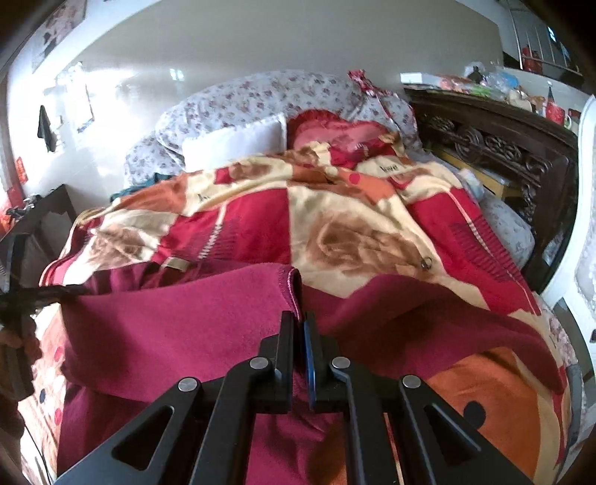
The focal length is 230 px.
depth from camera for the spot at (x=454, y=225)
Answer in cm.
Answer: 34.7 centimeters.
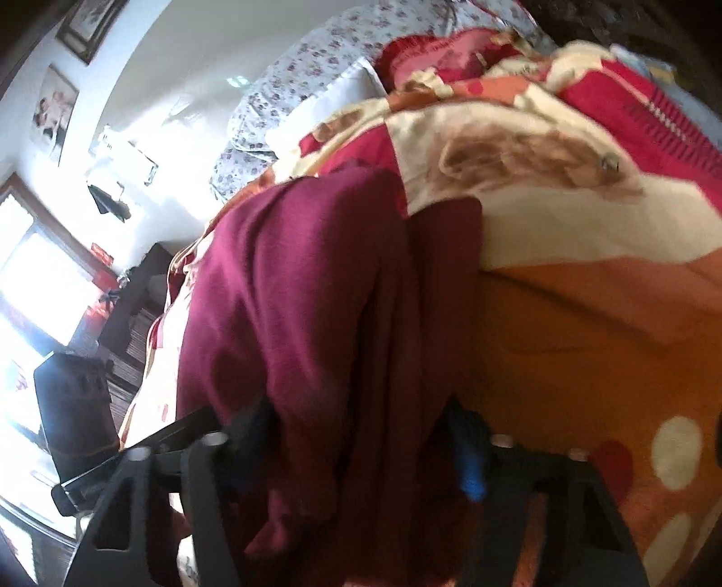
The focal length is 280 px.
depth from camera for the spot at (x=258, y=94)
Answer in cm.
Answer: 67.5 centimeters.
